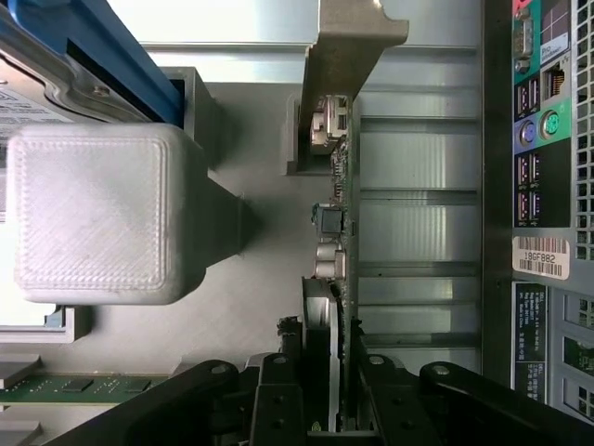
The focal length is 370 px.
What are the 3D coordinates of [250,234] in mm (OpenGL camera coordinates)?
(-25, -4, -196)

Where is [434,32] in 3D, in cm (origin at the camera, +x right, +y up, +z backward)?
(7.7, 10.8, -20.0)

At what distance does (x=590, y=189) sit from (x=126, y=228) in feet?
0.533

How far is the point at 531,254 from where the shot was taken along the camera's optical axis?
0.171 meters

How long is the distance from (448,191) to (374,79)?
0.074 metres

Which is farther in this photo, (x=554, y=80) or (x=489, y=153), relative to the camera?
(x=489, y=153)

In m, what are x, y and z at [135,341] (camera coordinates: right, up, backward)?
(-0.085, -0.061, -0.194)

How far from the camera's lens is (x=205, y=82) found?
197 millimetres

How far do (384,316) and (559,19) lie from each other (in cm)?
15.9

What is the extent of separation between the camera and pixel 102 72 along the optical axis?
97mm

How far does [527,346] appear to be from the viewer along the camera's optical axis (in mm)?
186

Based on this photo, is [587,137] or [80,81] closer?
[80,81]

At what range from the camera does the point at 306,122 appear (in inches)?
6.24

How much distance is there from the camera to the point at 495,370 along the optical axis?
18.7 cm

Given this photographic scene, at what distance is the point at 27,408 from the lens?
0.192 meters

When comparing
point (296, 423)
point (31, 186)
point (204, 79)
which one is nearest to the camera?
point (31, 186)

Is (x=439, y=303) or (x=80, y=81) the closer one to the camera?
(x=80, y=81)

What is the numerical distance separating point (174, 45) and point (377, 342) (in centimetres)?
19.8

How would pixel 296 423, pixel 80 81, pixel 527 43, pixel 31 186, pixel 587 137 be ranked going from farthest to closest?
pixel 527 43
pixel 587 137
pixel 80 81
pixel 296 423
pixel 31 186

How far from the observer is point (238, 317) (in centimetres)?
19.6

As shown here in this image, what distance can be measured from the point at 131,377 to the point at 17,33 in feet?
0.555

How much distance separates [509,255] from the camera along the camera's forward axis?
0.609 feet

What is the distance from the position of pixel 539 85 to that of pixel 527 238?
70mm
